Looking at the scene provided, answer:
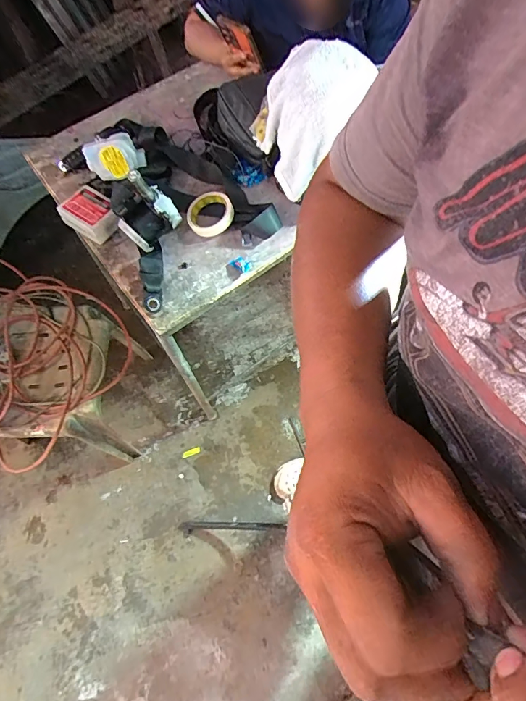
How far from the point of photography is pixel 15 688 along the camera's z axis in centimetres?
115.9

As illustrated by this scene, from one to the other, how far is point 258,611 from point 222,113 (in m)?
1.322

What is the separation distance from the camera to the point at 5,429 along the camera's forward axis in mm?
1036

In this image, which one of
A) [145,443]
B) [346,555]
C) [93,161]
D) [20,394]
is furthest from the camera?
[145,443]

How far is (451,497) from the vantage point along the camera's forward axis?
0.618ft

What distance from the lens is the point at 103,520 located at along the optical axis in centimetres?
132.0

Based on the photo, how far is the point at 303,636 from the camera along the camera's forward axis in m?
1.196

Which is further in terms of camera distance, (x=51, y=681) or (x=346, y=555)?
(x=51, y=681)

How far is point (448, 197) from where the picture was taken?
0.704 ft

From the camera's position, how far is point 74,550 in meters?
1.295

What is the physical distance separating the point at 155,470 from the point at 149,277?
2.601 feet

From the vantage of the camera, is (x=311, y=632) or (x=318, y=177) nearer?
(x=318, y=177)

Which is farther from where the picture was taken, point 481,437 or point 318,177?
point 318,177

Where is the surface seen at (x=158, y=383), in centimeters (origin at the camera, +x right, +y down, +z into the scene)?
(-37.0, 11.7, 147.9)

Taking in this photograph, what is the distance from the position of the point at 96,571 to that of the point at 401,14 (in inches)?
70.72

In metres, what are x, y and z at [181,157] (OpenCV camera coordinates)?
(-0.174, -0.412, 0.894)

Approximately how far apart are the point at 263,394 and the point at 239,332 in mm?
253

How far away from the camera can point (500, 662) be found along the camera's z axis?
0.500 feet

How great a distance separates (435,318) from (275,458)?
1.216m

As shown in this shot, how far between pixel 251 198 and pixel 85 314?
593 mm

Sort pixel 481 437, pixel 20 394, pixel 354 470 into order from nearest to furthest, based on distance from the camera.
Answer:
pixel 354 470 → pixel 481 437 → pixel 20 394

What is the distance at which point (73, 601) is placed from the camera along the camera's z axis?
1.243 m

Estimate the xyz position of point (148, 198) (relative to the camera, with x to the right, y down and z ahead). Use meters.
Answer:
(-0.208, -0.276, 0.758)
